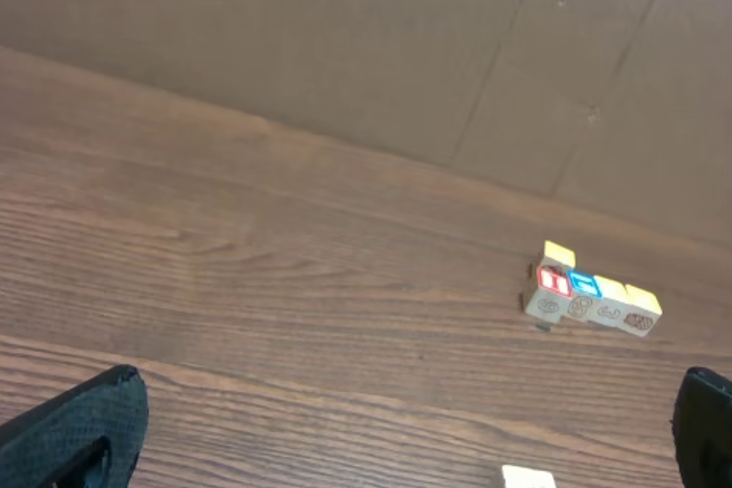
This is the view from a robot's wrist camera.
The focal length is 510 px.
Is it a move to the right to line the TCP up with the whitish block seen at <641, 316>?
Yes
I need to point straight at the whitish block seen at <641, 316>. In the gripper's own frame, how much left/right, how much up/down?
Right by 21.1 cm, down by 20.5 cm
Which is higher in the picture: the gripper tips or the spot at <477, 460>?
The gripper tips
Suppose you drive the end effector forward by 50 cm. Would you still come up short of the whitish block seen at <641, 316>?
No
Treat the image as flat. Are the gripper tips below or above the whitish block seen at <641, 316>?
Below
